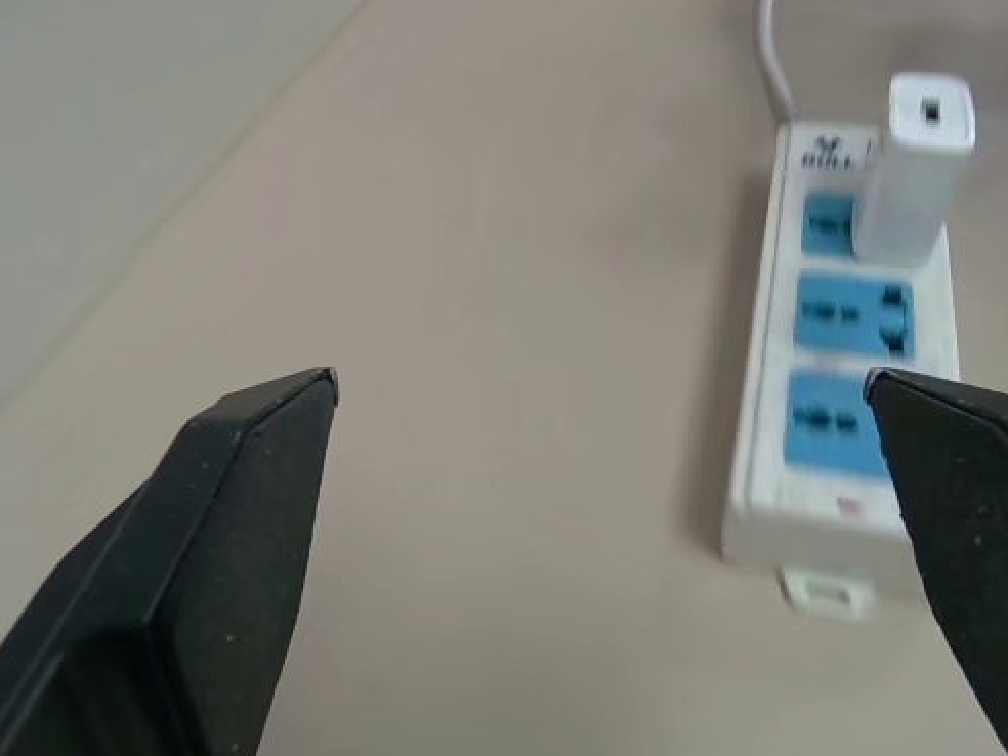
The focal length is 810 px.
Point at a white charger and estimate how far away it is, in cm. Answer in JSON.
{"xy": [929, 134], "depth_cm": 22.1}
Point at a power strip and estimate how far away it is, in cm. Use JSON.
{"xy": [812, 496], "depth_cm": 20.6}
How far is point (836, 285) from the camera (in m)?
0.25
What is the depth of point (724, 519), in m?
0.21
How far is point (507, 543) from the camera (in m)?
0.23
